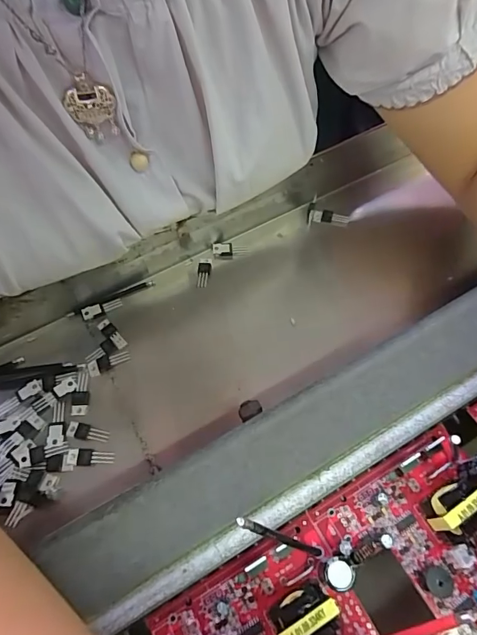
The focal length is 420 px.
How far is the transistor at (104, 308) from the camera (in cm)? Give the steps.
Endpoints: (81, 315), (122, 302)
True size ≈ 3.2 cm
Apparent size = √((122 - 81)² + (315 - 302)²) = 43 px
Distance from the camera = focal length · true size / apparent size = 420 · 3.2 / 43 = 31.3 cm
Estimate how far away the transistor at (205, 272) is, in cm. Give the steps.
Endpoints: (205, 260), (203, 287)
True size ≈ 2.1 cm
Apparent size = √((205 - 203)² + (287 - 260)²) = 27 px
Distance from the camera = focal length · true size / apparent size = 420 · 2.1 / 27 = 32.7 cm
